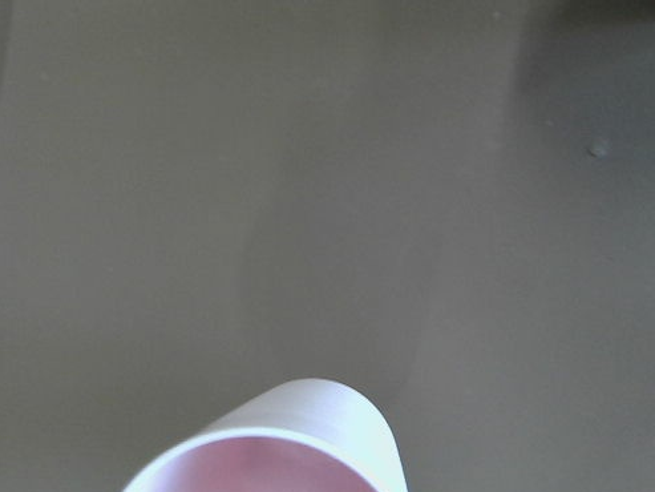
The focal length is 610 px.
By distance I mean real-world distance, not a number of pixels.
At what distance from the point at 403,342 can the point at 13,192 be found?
184mm

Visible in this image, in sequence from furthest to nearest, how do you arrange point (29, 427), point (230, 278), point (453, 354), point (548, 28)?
point (29, 427) → point (230, 278) → point (453, 354) → point (548, 28)

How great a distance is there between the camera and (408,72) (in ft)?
0.734

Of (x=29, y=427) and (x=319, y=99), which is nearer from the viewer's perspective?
(x=319, y=99)

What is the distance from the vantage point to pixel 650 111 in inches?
7.95

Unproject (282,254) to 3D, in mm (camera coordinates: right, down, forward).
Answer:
(-18, 3, 246)

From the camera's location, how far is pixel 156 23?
0.822 ft

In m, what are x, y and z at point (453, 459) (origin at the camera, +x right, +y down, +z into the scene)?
(0.048, 0.081, 0.234)

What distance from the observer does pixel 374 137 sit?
0.755 feet

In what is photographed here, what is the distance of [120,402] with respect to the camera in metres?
0.275

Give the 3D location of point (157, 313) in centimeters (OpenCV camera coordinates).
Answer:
(-7.2, 2.8, 26.5)

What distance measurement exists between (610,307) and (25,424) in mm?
256

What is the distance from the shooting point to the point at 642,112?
0.203m

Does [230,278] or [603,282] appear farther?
[230,278]

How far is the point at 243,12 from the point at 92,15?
0.068 metres

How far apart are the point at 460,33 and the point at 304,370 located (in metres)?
0.142

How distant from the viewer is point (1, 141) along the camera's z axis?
0.911 feet

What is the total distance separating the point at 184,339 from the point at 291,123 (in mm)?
101

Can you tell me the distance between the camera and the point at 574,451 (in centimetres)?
22.1

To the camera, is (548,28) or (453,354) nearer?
(548,28)

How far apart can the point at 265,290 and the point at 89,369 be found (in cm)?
9.1

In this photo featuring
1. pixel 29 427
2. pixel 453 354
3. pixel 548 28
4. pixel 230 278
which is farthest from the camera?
pixel 29 427

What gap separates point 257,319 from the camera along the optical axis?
25.2 cm
